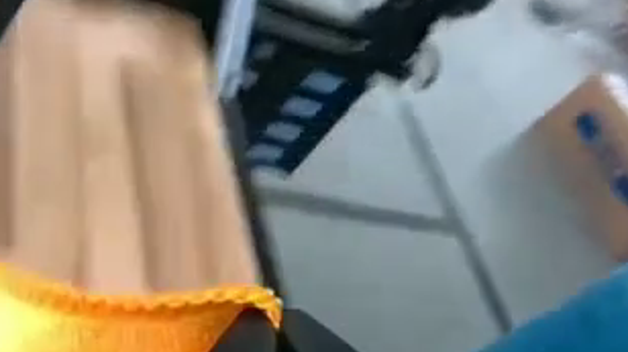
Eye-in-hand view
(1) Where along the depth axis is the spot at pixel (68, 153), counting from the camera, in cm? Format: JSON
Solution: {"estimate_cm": 47}
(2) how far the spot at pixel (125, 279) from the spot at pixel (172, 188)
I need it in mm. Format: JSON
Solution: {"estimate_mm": 101}
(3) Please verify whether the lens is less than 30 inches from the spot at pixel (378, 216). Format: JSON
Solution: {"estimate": false}
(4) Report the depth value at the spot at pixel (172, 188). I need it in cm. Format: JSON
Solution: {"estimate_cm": 51}
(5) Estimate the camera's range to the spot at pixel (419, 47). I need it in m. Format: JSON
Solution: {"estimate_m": 0.80}
